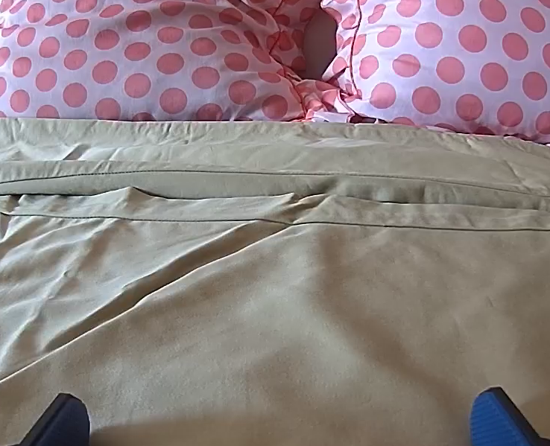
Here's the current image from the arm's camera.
Prompt: Of the point at column 248, row 278 and the point at column 449, row 323, which is a longer way from the camera?
Response: point at column 248, row 278

Prompt: Which is the more faraway one, the point at column 425, row 127 or the point at column 238, row 257?
Response: point at column 425, row 127

Prompt: Could you estimate how far the point at column 349, row 27 is from the camera in cm? Number only.
Response: 50.4

Prompt: Tell me how far it is between the point at column 238, row 257 and the point at column 549, row 154. Measure in cm. Number only.
Response: 29.6

Prompt: If I'm looking through this camera, how far away is the point at column 549, row 154 in cm? Number only.
Response: 33.8

